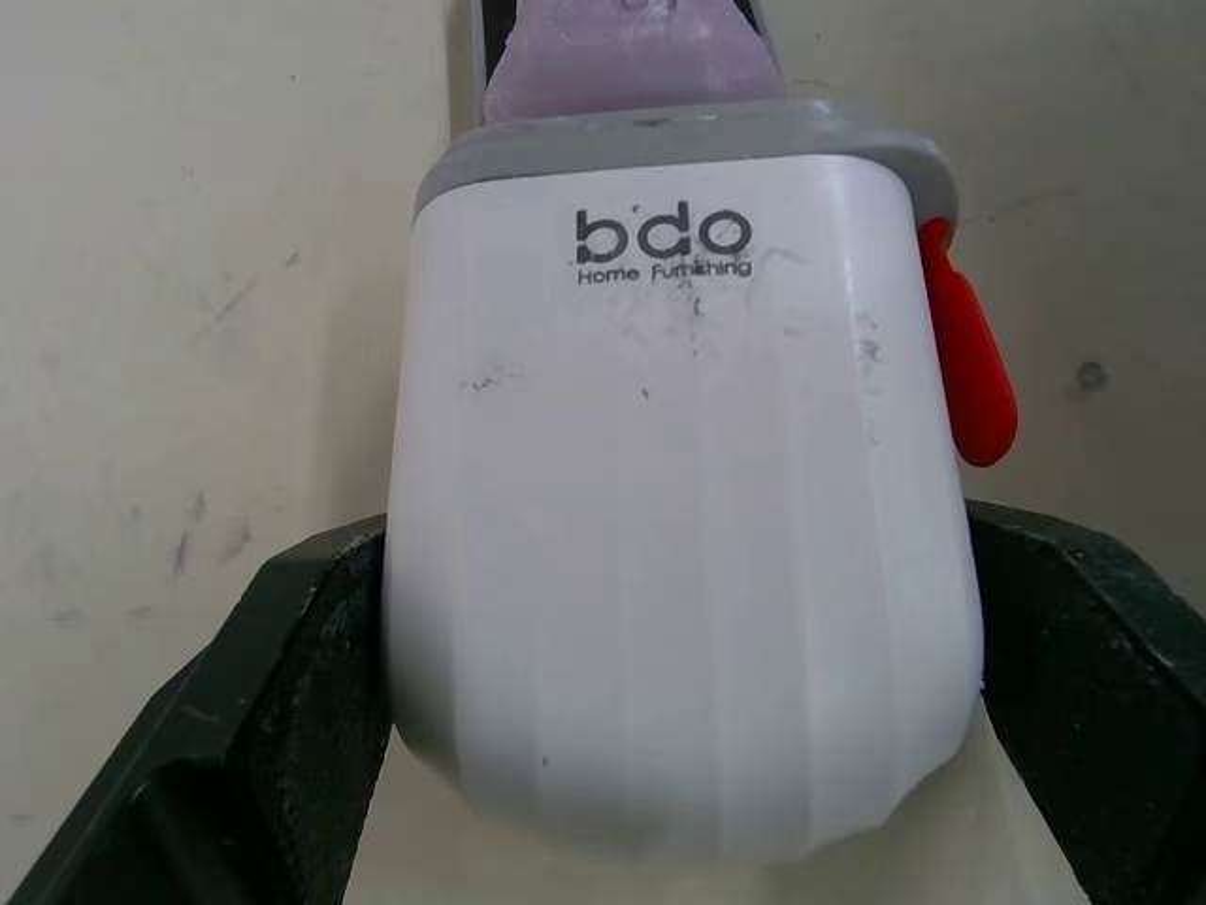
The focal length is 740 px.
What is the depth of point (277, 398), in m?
0.127
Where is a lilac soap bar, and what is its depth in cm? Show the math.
Location: (579, 55)
Endpoints: (501, 62), (760, 39)
Apparent size = sqrt((760 - 501)^2 + (62 - 39)^2) = 260 px
Real size: about 3.9 cm
Distance from the camera = focal length * real size / apparent size = 740 * 3.9 / 260 = 11.1 cm
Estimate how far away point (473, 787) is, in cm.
7.0
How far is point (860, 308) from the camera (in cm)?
7.7
